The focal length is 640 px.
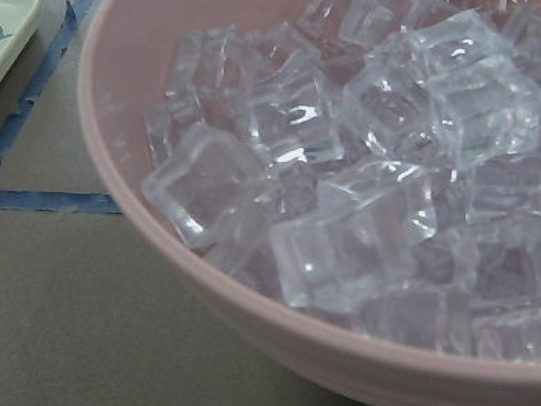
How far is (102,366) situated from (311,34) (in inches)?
5.34

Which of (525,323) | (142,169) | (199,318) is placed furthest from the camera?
(199,318)

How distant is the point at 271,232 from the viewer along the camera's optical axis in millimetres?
149

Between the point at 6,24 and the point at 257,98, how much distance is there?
0.734ft

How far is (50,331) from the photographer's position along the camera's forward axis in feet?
0.75

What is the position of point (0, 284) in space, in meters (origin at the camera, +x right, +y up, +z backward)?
(-0.099, -0.030, -0.243)

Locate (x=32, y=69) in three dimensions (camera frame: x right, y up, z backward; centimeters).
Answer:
(-11.9, 6.7, -32.6)

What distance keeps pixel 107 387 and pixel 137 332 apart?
0.066 feet

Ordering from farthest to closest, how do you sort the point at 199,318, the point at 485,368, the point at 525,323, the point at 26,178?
1. the point at 26,178
2. the point at 199,318
3. the point at 525,323
4. the point at 485,368

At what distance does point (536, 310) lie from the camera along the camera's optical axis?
0.14 meters

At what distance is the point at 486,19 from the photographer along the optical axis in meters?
0.22

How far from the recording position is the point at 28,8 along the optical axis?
1.165 ft

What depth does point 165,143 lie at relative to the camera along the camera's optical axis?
18.2cm

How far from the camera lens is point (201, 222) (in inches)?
6.45

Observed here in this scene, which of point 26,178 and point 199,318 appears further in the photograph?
point 26,178

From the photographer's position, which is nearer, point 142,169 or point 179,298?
point 142,169

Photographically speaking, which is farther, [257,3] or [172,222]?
[257,3]

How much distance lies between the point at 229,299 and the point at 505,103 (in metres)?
0.10

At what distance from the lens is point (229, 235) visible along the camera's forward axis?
0.521 feet

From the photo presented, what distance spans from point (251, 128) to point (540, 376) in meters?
0.11

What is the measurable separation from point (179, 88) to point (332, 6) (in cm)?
7.2

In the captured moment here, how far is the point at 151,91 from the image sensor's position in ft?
0.63

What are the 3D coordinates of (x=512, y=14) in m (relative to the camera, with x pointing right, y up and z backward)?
(0.087, 0.068, -0.222)
